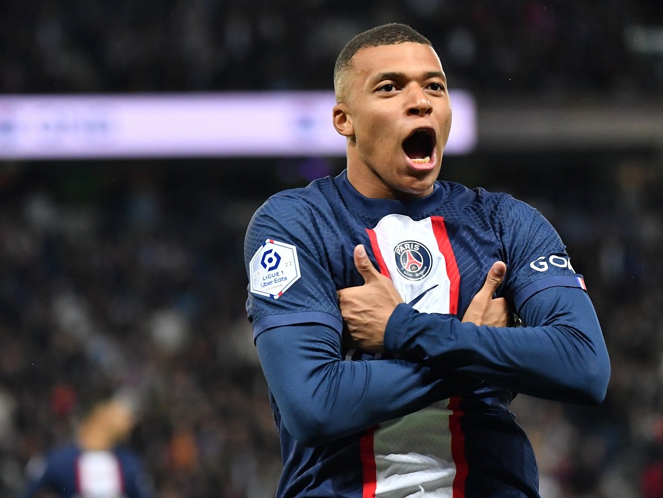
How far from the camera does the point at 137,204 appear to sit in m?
30.9

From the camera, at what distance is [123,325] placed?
85.7 feet

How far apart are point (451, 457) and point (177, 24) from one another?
1079 inches

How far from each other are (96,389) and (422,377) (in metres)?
11.8

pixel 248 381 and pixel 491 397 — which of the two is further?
pixel 248 381

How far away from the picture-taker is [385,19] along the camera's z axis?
31907 millimetres

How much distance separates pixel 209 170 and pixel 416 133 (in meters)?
26.1

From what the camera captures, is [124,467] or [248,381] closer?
[124,467]

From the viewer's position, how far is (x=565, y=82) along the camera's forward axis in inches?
1246

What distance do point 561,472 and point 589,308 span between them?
17.1m

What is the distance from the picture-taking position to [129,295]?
2740 cm

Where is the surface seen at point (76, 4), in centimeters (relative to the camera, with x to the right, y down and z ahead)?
(-404, -386, 3184)

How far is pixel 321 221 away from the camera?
4.99m

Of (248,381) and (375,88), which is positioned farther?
(248,381)

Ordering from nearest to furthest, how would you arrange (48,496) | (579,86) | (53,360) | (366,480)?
(366,480), (48,496), (53,360), (579,86)

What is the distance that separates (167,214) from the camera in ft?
101

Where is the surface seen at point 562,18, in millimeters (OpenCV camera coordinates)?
(3713, -3695, 32315)

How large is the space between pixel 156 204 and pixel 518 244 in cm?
2616

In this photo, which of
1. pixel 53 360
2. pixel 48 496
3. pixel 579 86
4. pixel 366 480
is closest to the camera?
pixel 366 480

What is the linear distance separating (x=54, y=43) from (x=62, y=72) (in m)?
1.05

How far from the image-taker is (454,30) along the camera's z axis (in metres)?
31.7

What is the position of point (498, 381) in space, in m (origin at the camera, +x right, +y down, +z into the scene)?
(0.37, 0.30, 4.50)

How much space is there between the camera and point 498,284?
4.84 meters
